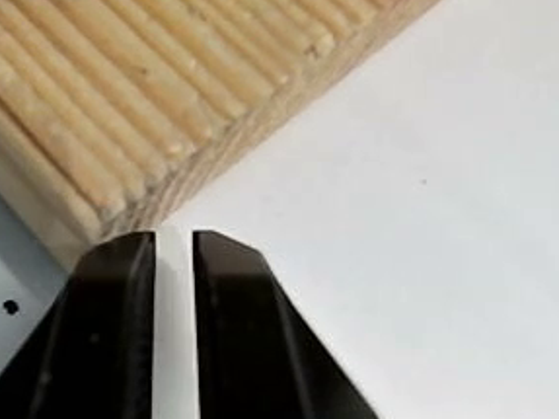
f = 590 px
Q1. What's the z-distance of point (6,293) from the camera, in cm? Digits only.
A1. 9.9

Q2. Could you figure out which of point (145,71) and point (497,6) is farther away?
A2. point (497,6)

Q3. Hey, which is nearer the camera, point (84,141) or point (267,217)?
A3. point (84,141)

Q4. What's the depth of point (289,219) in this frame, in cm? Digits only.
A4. 12.0

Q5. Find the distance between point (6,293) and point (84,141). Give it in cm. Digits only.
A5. 3.2

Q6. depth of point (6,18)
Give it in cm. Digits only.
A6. 9.4

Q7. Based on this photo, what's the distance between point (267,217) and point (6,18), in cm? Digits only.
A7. 6.0

